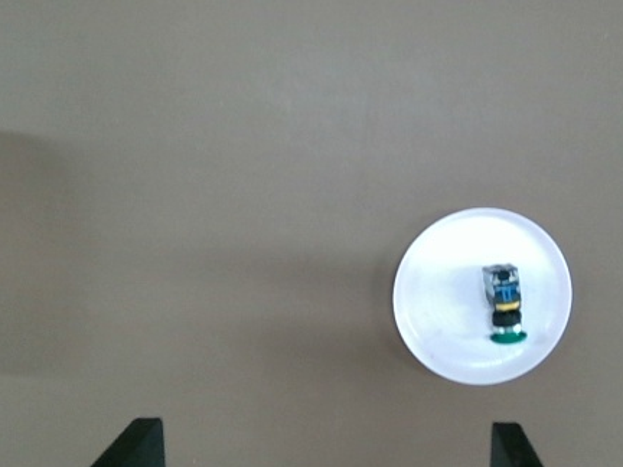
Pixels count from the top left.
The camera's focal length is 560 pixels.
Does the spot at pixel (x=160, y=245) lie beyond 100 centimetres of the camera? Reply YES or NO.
NO
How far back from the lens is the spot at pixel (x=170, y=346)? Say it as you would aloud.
sixty-two centimetres
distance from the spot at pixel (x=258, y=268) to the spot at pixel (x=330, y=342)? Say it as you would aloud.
eleven centimetres
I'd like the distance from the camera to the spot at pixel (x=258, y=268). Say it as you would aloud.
sixty centimetres
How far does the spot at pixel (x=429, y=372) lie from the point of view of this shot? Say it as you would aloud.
fifty-nine centimetres
